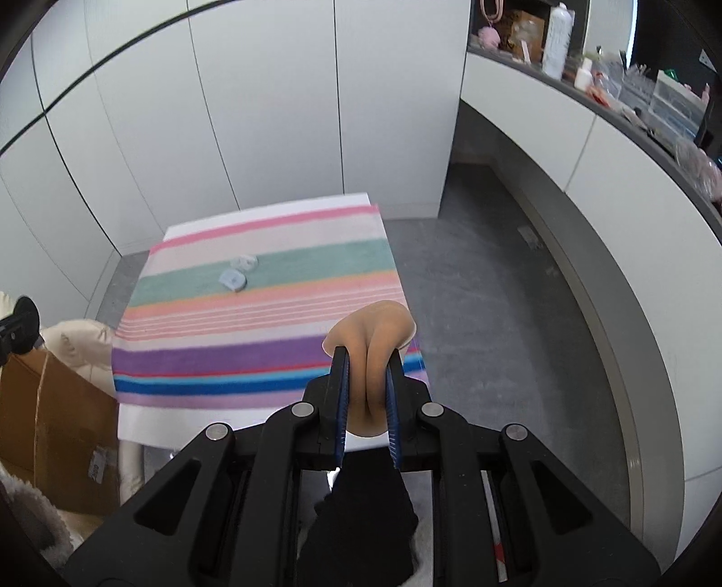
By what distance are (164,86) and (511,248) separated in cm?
162.0

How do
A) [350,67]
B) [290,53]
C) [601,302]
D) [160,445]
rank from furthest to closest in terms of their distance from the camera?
[601,302], [350,67], [290,53], [160,445]

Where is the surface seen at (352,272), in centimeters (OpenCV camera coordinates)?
(-1.8, -2.3, 51.7)

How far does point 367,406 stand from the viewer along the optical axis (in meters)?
0.106

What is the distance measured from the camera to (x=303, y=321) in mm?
458

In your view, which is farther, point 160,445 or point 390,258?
point 390,258

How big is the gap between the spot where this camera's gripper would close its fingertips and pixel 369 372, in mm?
26

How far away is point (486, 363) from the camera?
87.0cm

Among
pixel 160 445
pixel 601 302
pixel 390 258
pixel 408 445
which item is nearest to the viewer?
pixel 408 445

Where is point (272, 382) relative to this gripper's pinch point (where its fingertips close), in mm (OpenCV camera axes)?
(-138, 112, 264)

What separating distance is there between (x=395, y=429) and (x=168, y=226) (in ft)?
4.841

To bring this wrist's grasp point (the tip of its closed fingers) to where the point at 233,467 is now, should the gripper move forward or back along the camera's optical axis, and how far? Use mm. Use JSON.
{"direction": "back", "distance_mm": 72}

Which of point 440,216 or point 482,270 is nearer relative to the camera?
point 482,270

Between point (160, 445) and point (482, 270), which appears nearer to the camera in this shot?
point (160, 445)

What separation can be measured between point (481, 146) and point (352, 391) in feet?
6.282

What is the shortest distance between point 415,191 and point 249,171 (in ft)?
2.335

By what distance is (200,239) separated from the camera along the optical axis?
1.916 feet

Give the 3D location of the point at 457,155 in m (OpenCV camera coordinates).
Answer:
(0.629, -0.854, 1.617)

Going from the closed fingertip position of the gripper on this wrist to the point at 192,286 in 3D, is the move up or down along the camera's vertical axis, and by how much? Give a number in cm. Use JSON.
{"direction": "up", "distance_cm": 3.3}

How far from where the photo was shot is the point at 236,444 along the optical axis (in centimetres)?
6.3

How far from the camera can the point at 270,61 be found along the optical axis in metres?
0.651

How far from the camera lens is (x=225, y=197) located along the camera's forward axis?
3.514 feet

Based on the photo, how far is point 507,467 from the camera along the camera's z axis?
5.2cm

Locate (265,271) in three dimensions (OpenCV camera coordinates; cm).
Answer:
(-18.9, -2.8, 52.2)

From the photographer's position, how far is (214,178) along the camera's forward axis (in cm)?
98.2

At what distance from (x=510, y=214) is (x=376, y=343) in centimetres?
152.7

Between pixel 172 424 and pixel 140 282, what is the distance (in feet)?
1.193
